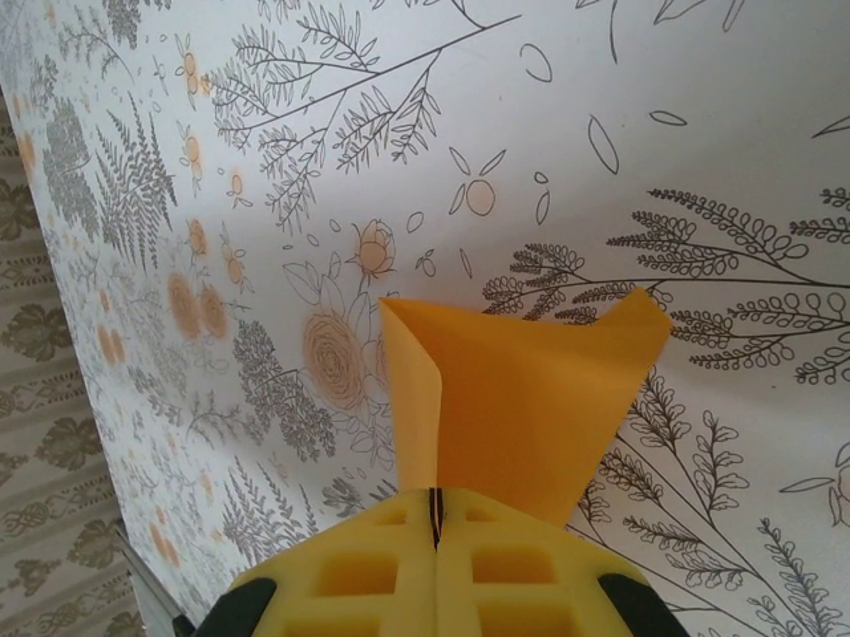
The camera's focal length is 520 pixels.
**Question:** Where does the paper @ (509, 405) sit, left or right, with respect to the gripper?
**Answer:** Right.

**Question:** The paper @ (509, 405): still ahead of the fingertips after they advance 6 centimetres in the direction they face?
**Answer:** Nope.

